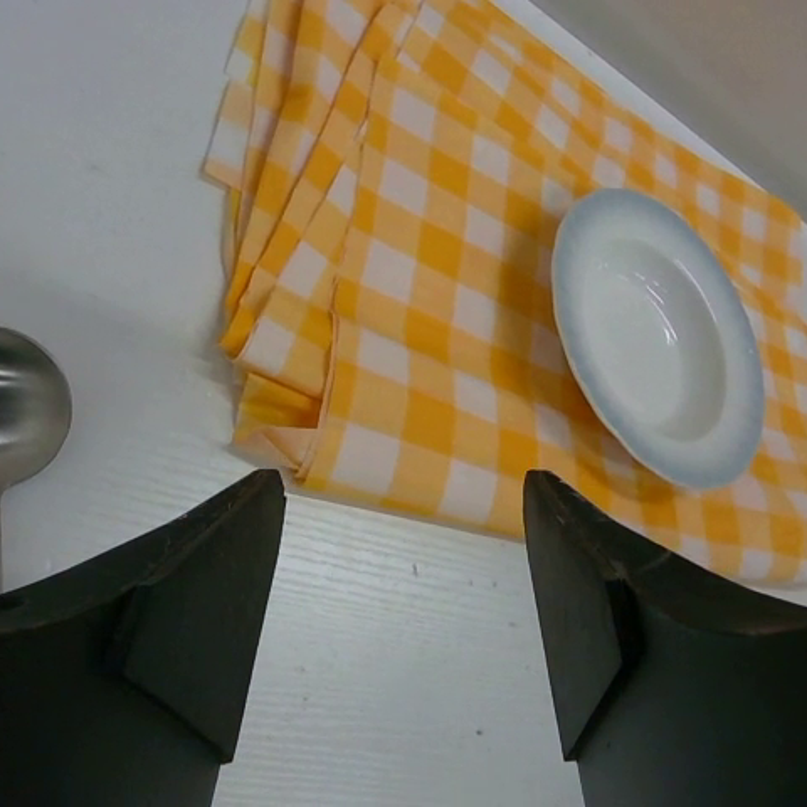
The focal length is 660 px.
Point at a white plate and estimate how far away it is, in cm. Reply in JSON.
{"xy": [653, 320], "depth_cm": 40.8}
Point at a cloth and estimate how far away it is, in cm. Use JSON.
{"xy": [390, 335], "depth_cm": 30.0}
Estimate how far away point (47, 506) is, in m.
0.21
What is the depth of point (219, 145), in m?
0.29
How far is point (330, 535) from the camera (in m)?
0.27
